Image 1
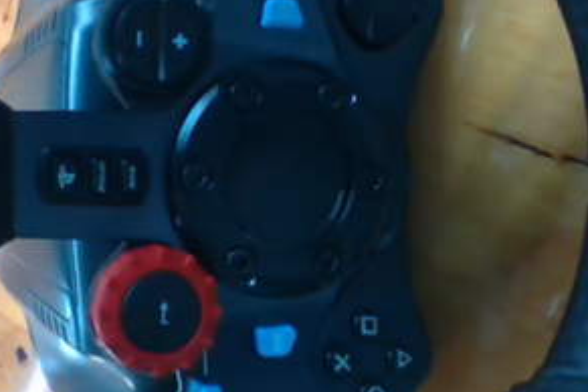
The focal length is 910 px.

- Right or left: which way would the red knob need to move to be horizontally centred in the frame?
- right
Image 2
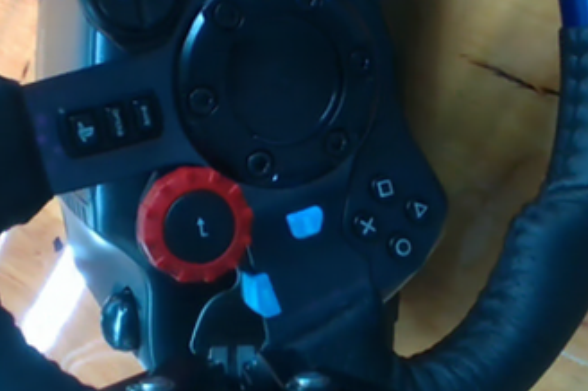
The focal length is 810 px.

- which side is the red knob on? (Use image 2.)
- left
